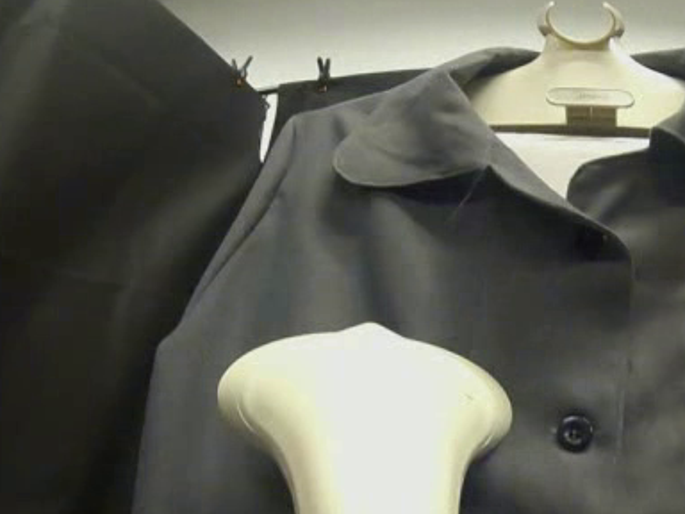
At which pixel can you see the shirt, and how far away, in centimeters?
[659,429], 19.6 centimeters

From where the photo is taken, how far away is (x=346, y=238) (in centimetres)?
30.1

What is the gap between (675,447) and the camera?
0.19 metres

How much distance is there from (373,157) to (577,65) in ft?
0.53

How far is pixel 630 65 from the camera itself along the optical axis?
1.123ft

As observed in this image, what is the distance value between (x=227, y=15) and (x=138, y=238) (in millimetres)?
1992

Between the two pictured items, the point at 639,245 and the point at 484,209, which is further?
the point at 484,209

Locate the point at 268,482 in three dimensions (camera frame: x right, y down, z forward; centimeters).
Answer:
(-3.4, 10.9, 23.2)

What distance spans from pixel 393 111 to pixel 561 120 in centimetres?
9.7

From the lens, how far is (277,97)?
1.57 m

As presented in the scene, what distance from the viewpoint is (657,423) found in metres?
0.20

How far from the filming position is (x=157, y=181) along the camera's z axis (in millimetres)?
1019

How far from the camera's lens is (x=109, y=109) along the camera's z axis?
34.68 inches

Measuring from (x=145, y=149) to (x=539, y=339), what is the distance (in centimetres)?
90.1

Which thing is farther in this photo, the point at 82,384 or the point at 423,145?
the point at 82,384

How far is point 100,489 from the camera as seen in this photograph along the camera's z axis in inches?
29.19

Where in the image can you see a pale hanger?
(578, 81)

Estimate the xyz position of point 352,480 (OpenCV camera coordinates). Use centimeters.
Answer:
(0.2, 5.9, 12.6)

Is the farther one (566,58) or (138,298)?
(138,298)
